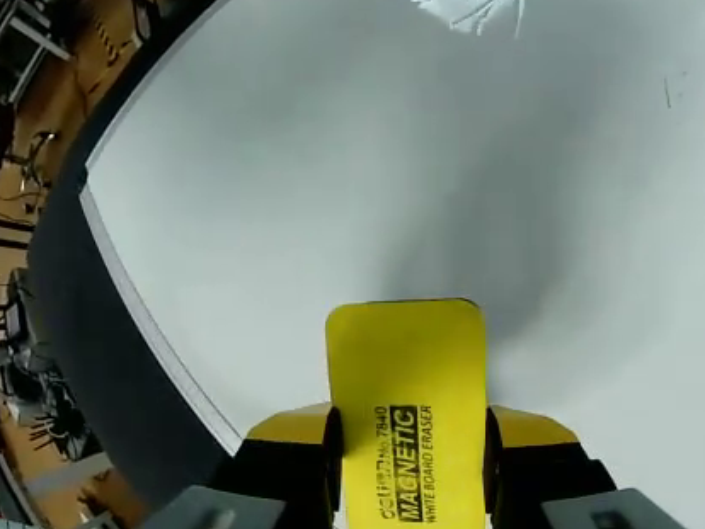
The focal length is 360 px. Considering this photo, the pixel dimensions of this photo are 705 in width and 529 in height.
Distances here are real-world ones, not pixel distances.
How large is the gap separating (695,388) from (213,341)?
282mm

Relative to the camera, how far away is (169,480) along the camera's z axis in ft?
0.69

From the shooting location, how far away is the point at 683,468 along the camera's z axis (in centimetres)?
11.7

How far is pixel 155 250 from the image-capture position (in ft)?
0.72

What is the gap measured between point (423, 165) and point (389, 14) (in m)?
0.11

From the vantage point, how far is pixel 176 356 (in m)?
0.21

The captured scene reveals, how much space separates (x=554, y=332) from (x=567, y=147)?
0.314ft

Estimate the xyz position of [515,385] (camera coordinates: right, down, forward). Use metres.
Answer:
(0.076, 0.059, 0.153)

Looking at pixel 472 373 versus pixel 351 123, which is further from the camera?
pixel 351 123

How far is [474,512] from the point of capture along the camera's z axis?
0.276ft

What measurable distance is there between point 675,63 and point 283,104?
25.7 centimetres

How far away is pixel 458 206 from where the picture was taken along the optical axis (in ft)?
0.55

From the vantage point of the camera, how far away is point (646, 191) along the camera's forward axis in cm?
13.9

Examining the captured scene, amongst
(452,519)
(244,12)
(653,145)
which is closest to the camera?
(452,519)

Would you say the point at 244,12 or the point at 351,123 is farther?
the point at 244,12

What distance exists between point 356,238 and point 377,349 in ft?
0.29

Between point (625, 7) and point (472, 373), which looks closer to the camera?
point (472, 373)

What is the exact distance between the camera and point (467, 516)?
0.08 m

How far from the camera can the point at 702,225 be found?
12.6 centimetres

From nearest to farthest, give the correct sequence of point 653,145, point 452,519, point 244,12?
point 452,519
point 653,145
point 244,12

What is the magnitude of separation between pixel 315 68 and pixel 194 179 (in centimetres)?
10.3

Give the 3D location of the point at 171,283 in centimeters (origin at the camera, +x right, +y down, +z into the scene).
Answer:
(-11.9, 1.3, 21.3)

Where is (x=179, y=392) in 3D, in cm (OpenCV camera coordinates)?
(-11.7, 8.3, 20.8)
